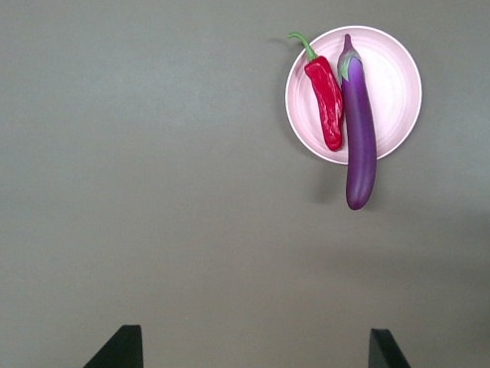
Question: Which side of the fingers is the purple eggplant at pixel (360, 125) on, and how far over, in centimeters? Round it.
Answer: 12 centimeters to the right

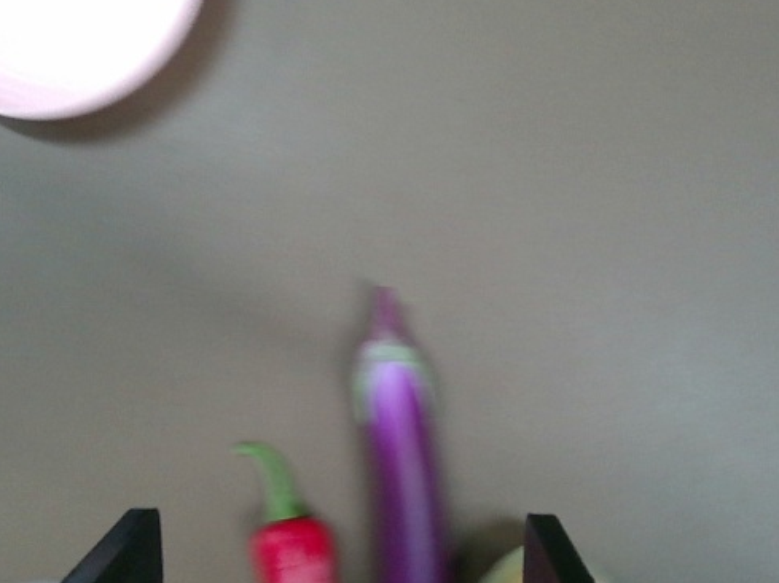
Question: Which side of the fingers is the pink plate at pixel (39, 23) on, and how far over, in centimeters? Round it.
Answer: 19 centimeters to the left

